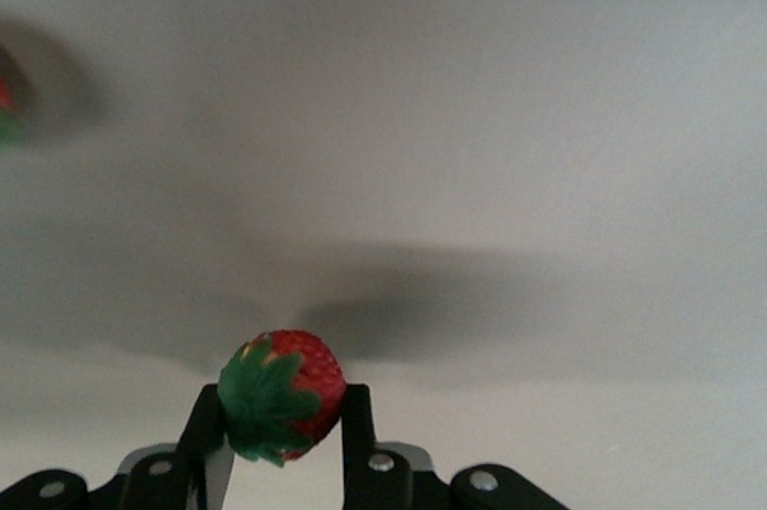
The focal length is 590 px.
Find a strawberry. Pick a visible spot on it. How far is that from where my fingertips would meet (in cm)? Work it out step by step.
Where the fingertips would meet: pixel (285, 416), depth ≈ 16.4 cm
Strawberry: pixel (281, 385), depth ≈ 13.8 cm
Forward = object depth - fingertip depth = 13.8 - 16.4 = -2.6 cm
Right of the fingertips ≈ 0.1 cm
Down from the fingertips ≈ -1.7 cm
Distance = sqrt(forward^2 + right^2 + down^2) = sqrt((-2.6)^2 + 0.1^2 + (-1.7)^2) = 3.1 cm
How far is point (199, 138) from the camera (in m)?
0.140
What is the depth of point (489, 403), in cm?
18.8
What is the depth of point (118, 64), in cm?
13.0
